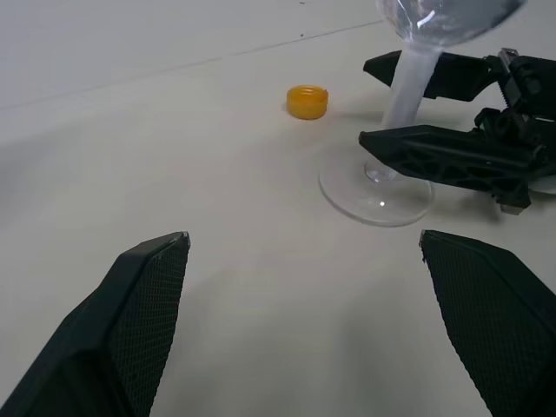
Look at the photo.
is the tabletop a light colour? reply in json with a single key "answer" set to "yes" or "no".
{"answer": "yes"}
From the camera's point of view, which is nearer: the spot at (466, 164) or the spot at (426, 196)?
the spot at (466, 164)
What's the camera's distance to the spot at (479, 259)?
7.5 cm
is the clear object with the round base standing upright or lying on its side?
it's standing upright on its base.
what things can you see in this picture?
there's a small yellow-orange round thing, a clear stemmed object with a round base, another black gripper, and the dark fingers of the camera's own gripper, all over a whitish surface.
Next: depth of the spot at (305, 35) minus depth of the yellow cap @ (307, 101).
10.3 cm
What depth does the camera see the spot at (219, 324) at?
13.0 cm
